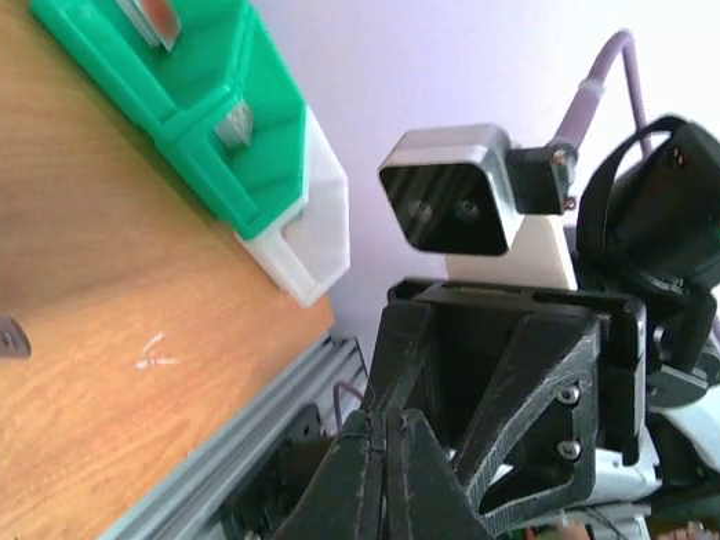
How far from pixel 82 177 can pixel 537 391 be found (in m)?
0.316

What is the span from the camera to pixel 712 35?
610 millimetres

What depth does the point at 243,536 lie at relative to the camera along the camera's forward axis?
1.323 ft

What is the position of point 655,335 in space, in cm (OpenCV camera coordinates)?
(14.5, 3.2, 25.9)

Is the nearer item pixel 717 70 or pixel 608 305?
pixel 608 305

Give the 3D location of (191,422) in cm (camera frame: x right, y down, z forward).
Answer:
(-12.2, 11.0, 39.9)

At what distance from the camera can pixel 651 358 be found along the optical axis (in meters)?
0.261

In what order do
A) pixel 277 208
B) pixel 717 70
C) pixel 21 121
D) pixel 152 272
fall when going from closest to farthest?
pixel 21 121 < pixel 152 272 < pixel 277 208 < pixel 717 70

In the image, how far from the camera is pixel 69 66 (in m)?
0.362

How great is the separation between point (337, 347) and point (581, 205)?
1.703 feet

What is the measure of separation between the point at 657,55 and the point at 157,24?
22.21 inches

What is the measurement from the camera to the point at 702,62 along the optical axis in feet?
2.026

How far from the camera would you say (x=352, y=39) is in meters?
0.712

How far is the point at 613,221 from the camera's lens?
0.237 meters

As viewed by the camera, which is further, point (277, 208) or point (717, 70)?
point (717, 70)

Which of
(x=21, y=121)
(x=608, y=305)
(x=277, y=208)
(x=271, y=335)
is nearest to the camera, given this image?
(x=608, y=305)

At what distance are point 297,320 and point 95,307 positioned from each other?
29.9cm

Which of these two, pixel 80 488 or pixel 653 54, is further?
pixel 653 54

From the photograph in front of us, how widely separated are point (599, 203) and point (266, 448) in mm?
359

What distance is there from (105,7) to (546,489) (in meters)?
0.441

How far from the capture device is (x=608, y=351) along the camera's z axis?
0.627 ft

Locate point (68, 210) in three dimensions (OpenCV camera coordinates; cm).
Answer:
(-17.8, -3.7, 33.4)

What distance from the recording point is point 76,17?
325mm
